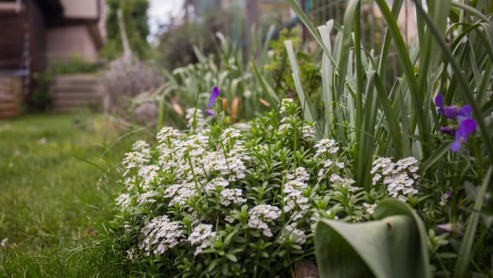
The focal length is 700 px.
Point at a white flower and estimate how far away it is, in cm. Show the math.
Location: (161, 235)
Edges: (139, 247), (180, 225)
Span in the image = √((180 − 139)² + (247 − 225)²) = 47 px
Real span ≈ 5.5 cm
Depth = focal length × real span ÷ span in the image = 700 × 5.5 ÷ 47 = 81.9 cm
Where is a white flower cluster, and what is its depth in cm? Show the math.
Location: (396, 175)
Edges: (373, 166), (417, 191)
Span in the image = √((417 − 373)² + (191 − 166)²) = 51 px
Real span ≈ 5.7 cm
Depth = focal length × real span ÷ span in the image = 700 × 5.7 ÷ 51 = 78.2 cm
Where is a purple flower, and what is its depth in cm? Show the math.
Location: (464, 133)
Edges: (452, 150), (473, 119)
Span in the image = √((473 − 452)² + (150 − 119)²) = 37 px
Real span ≈ 3.8 cm
Depth = focal length × real span ÷ span in the image = 700 × 3.8 ÷ 37 = 71.9 cm
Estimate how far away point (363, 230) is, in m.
0.68
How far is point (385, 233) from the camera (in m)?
0.68
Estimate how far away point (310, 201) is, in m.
0.81
